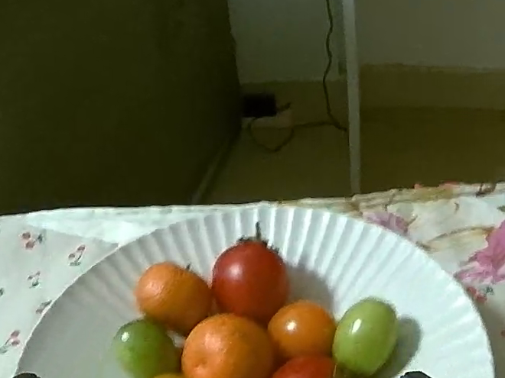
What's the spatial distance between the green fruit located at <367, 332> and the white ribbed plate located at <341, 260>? About 62 millimeters
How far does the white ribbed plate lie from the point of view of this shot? About 290 millimeters
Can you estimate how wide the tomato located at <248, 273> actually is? About 36 millimeters
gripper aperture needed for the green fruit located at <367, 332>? About 27 millimeters
